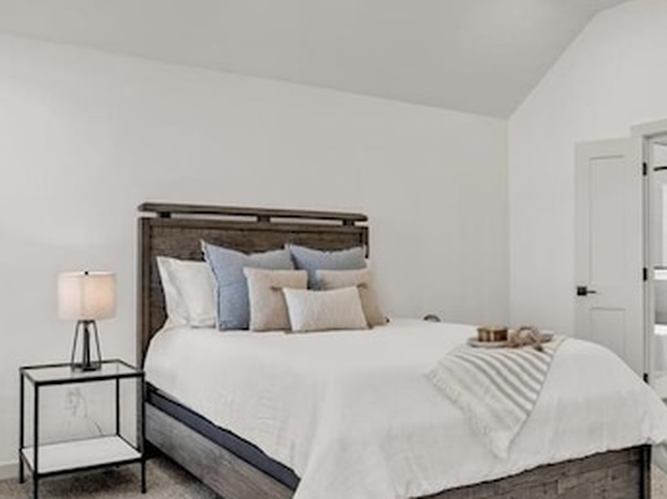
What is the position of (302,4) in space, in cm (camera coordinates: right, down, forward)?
(-19, -153, 437)

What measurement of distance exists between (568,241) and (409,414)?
3665mm

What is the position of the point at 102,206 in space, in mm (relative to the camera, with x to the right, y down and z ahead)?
(-1370, -248, 4074)

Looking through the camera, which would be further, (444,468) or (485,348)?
(485,348)

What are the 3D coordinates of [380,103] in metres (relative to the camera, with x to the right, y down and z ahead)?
(0.36, -1.11, 5.32)

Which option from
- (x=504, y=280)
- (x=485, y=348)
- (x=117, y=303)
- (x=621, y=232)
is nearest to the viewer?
(x=485, y=348)

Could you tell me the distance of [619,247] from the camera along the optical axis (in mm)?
5038

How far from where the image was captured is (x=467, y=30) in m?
5.01

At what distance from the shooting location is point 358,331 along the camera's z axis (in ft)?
11.8

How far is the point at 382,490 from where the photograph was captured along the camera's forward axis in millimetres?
2104

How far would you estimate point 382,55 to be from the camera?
16.2 ft

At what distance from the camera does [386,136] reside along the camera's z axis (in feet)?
17.5

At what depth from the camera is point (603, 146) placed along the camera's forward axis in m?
5.12

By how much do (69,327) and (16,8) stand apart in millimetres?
1759

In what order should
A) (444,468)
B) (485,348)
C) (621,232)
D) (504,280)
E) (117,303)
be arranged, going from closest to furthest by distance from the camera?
(444,468), (485,348), (117,303), (621,232), (504,280)

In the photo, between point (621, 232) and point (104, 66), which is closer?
point (104, 66)

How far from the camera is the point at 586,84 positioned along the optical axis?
17.7 feet

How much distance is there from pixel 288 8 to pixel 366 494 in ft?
10.6

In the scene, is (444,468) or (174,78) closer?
(444,468)

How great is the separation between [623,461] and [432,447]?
1071 mm

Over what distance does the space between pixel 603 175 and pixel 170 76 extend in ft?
10.4

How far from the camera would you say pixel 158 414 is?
3.81 metres

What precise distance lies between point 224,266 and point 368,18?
1.99 meters
